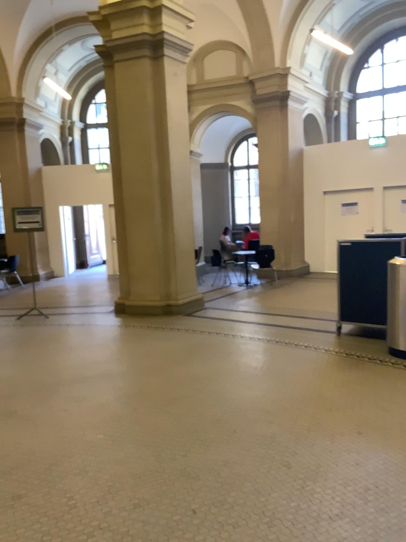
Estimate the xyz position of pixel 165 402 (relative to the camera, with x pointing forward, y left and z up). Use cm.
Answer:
(380, 31, -115)

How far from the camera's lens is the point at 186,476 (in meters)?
2.72

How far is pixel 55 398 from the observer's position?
3975 millimetres

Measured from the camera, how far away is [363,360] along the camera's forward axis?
181 inches

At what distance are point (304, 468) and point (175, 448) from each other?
2.78 ft

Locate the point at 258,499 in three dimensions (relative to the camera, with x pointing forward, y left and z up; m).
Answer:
(2.48, -0.30, -1.28)

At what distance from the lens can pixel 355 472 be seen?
270cm

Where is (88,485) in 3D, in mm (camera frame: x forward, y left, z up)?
(2684, 669, -1296)

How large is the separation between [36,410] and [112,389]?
0.67 m

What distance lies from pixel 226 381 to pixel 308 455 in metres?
1.40

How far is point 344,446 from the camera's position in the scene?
9.79ft

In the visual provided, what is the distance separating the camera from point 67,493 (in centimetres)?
261

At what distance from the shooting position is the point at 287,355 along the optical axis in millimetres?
4855

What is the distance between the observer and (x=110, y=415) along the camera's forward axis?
360 centimetres

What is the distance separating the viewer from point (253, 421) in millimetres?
3385
